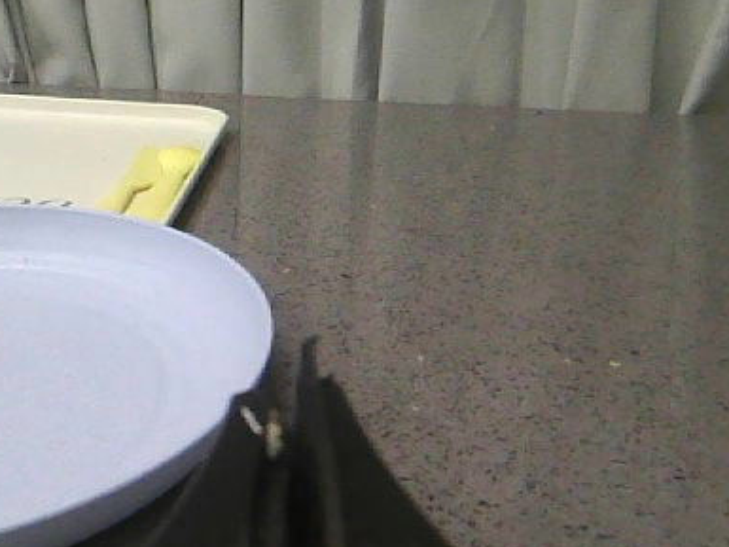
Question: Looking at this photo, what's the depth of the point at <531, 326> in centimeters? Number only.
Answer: 39.7

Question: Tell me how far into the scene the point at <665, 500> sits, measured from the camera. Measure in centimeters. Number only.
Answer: 29.6

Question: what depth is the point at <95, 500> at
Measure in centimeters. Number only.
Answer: 22.2

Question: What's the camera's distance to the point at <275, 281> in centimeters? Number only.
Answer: 41.9

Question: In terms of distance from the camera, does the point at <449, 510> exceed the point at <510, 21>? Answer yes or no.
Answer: No

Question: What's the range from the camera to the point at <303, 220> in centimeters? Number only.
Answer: 49.1

